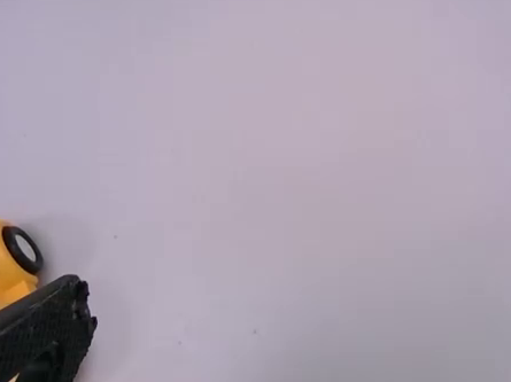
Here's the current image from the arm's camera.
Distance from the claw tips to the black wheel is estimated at 19.5cm.
